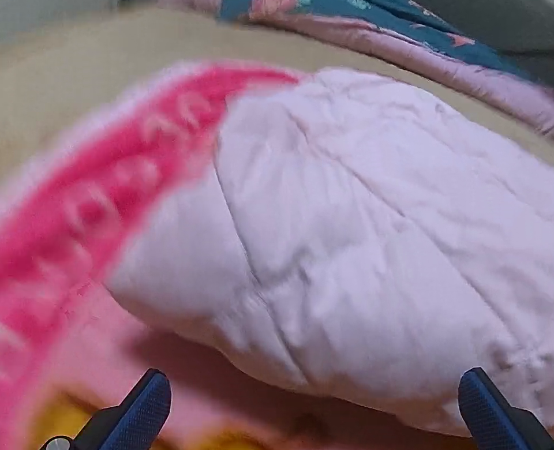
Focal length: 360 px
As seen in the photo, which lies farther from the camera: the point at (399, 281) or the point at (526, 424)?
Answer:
The point at (399, 281)
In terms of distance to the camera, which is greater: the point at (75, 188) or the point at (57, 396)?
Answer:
The point at (75, 188)
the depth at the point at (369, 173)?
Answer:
Approximately 0.16 metres
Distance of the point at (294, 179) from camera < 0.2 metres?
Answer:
Yes
